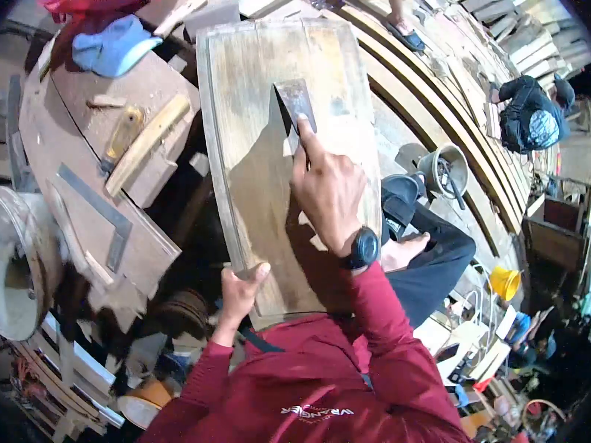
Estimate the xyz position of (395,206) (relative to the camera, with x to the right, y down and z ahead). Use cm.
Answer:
(24.2, -3.5, 51.0)

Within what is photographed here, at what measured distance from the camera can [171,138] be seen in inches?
11.74

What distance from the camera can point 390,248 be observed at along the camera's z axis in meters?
0.537

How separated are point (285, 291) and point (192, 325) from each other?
685 millimetres

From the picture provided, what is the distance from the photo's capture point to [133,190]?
0.997 ft

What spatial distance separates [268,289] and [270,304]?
0.119 feet

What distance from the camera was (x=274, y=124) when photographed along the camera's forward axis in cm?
30.8

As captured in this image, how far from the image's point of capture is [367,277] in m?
0.298

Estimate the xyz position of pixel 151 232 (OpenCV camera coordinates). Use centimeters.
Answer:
(-24.0, 2.0, 32.1)

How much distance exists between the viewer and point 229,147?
0.306 metres

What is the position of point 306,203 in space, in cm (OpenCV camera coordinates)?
(1.3, -2.1, 26.9)

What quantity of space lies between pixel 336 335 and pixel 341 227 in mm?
257

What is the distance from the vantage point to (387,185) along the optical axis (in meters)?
0.503

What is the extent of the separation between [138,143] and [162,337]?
2.589ft

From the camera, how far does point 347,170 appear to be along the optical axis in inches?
9.84

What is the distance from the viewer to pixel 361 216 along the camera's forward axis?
38.3cm

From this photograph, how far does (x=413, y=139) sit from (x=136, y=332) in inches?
65.98
